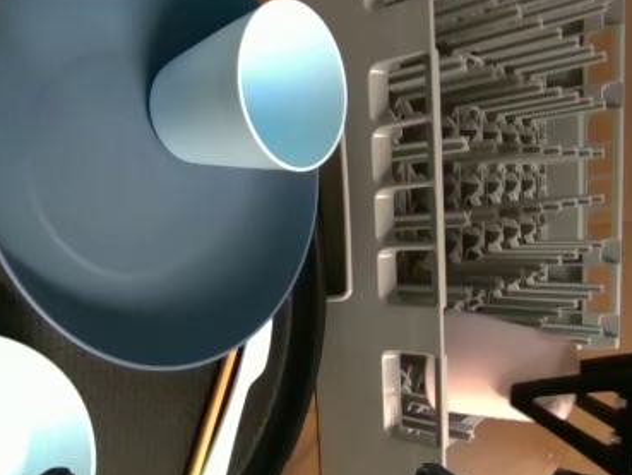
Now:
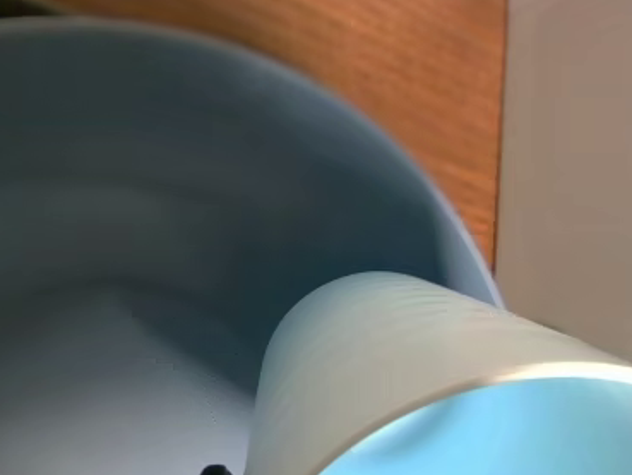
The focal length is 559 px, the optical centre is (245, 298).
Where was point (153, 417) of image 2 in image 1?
[137, 125]
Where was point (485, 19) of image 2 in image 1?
out of view
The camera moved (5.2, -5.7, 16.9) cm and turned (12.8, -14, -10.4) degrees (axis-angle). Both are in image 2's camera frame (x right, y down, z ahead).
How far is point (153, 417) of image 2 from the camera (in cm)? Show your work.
Match in image 1: (137, 125)
Lens distortion: small
Corrected for the turn = (137, 125) rotated by (-12.8, 14, 10.4) degrees = (297, 253)
Parallax in y = 253 − 417 = -164 px
Pixels from centre = 253 − 298 = -45 px
Depth = (focal length × move down − pixels from centre × move ahead) ÷ parallax = (559 × (-5.7) − (-45) × 16.9) ÷ (-164) = (-3186.3 − (-760.5)) ÷ (-164) = -2425.8 ÷ (-164) = 14.8 cm
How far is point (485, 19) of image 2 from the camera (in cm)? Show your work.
Match in image 1: out of view, so can't triangulate
Depth by eye ≈ 22.7 cm
